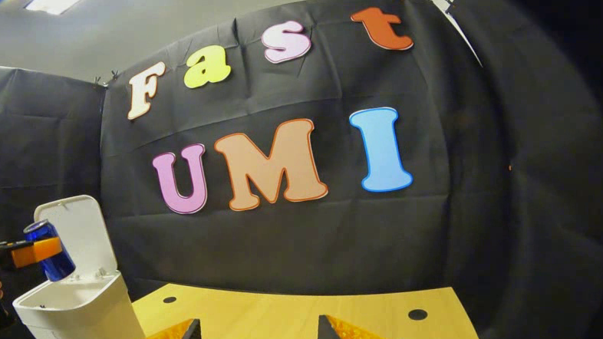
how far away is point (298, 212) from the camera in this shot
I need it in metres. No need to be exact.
0.82 m.
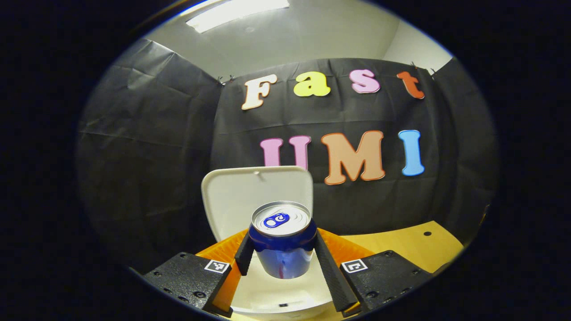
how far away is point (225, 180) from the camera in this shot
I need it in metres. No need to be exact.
0.21 m.
